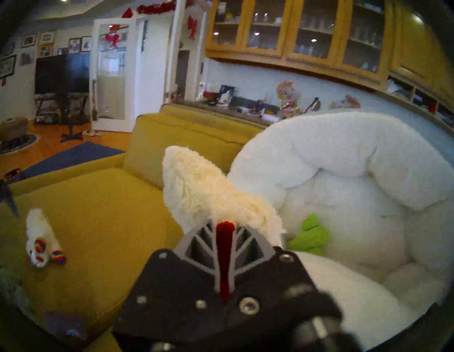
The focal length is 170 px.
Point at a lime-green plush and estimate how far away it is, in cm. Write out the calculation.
Location: (312, 236)
Edge pixels: (300, 230), (322, 245)
Span in the image = sqrt((322 - 300)^2 + (245 - 230)^2) = 27 px
Physical span ≈ 5.5 cm
Depth = focal length * physical span / span in the image = 170 * 5.5 / 27 = 34.6 cm
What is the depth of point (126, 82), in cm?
284.0
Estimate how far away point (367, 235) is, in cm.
31.3
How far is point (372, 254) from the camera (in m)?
0.301
